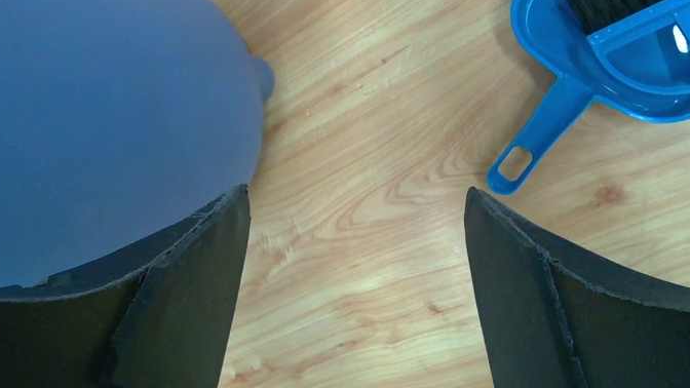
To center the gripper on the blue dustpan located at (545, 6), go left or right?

Right.

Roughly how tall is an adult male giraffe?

An adult male giraffe is roughly 5 to 5.5 metres tall.

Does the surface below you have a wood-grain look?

Yes, it has a light wood-grain pattern.

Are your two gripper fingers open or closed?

Open, with a gap between them

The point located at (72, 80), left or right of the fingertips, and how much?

102 mm left.

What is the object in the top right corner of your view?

It is a blue dustpan with a dark-bristled brush in it.

